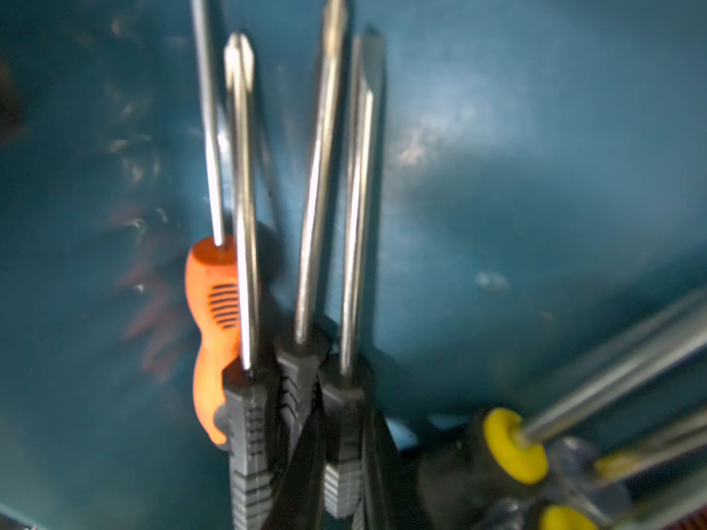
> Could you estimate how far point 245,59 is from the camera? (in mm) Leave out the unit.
59
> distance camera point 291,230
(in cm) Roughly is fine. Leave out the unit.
8
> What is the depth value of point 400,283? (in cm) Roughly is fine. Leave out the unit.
7
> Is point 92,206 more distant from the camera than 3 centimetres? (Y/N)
Y
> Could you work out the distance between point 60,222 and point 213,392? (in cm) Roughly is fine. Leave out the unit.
6
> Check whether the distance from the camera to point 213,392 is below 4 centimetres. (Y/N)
N
